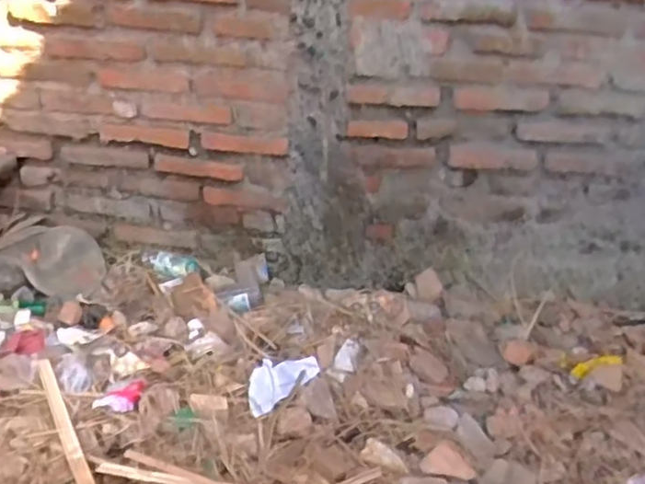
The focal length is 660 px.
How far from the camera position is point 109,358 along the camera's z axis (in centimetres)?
129.4

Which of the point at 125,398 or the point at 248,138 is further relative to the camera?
the point at 248,138

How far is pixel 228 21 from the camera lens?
1420mm

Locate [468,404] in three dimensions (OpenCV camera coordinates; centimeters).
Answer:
(28.4, 31.5, 127.4)

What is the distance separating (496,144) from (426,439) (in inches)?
28.81

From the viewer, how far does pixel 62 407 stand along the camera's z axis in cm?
115.1

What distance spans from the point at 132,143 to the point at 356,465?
0.901m

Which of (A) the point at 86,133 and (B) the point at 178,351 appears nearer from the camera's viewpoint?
(B) the point at 178,351

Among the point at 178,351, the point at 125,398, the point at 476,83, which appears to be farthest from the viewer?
the point at 476,83

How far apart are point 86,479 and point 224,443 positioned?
231mm

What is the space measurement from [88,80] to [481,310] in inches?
42.20

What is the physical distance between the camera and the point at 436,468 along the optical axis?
109.2 cm

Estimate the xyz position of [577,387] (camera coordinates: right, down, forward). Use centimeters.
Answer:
(52.9, 30.2, 136.3)

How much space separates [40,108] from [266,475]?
3.269 feet

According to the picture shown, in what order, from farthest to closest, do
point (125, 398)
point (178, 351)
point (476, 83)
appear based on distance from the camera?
point (476, 83), point (178, 351), point (125, 398)

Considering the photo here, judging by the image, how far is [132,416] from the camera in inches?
44.85

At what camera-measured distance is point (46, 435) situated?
44.02 inches

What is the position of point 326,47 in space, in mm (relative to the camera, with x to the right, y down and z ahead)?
(8, -423, 1423)

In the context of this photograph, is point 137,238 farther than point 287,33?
Yes

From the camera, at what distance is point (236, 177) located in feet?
5.051

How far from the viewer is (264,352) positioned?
1.351 metres

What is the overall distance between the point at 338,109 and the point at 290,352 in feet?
1.802

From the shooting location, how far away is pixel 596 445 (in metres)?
1.212
